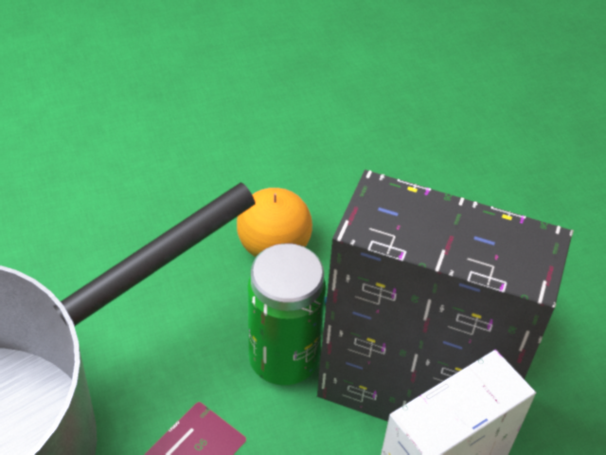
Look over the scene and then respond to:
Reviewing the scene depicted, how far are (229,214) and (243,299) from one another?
0.136m

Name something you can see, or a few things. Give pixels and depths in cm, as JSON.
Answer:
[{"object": "jar", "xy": [285, 314], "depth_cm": 68.5}]

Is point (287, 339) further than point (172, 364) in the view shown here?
No

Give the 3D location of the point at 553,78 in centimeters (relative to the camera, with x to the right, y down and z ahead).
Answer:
(28.7, -17.1, 104.2)

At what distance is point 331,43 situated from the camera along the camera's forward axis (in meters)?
1.068

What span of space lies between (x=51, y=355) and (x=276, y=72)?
17.01 inches

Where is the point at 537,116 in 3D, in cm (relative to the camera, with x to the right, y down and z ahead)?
(25.8, -12.2, 99.8)

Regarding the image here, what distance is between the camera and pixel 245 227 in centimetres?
81.5

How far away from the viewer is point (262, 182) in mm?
917

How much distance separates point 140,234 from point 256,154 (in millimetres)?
155

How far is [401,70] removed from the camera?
40.95 inches

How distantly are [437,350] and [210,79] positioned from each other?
0.490 metres

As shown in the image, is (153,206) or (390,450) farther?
(153,206)

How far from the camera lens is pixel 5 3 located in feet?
3.590

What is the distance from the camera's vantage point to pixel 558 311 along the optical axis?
82.6 centimetres

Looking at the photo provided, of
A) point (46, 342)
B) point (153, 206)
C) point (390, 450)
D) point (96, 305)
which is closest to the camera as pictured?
point (390, 450)

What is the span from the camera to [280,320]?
687mm

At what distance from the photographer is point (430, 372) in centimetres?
67.2
